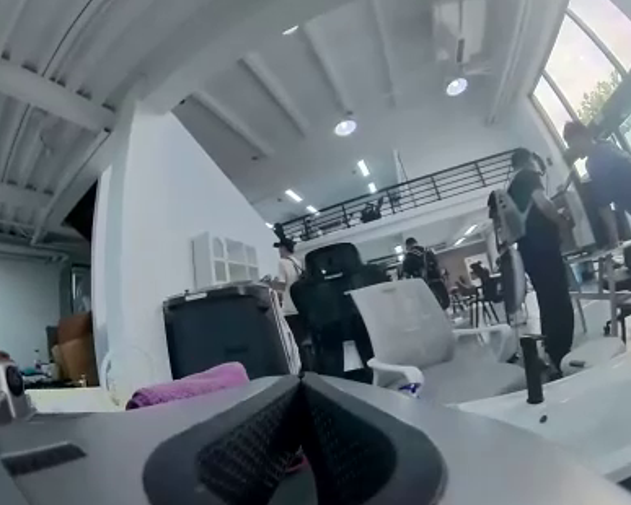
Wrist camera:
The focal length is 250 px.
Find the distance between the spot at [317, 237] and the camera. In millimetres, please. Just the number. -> 6439
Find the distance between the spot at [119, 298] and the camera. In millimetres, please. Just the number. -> 965
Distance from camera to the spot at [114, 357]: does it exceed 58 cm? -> Yes.
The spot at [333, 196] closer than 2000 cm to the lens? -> Yes.
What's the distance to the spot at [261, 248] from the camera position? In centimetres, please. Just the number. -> 383.8
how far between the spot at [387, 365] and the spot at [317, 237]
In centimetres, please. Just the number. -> 569.6
